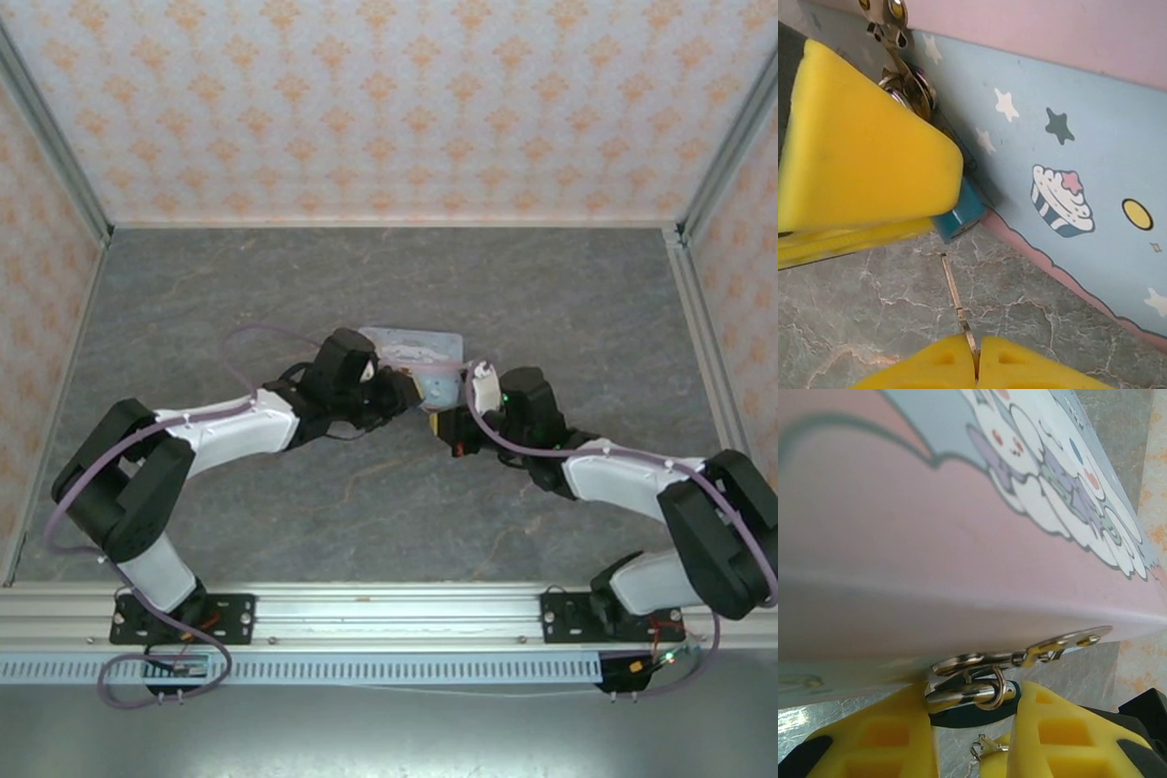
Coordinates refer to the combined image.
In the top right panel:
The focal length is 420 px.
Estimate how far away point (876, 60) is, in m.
0.119
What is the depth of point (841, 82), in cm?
7.4
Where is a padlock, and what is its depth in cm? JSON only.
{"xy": [960, 211], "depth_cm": 9.4}
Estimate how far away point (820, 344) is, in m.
0.237
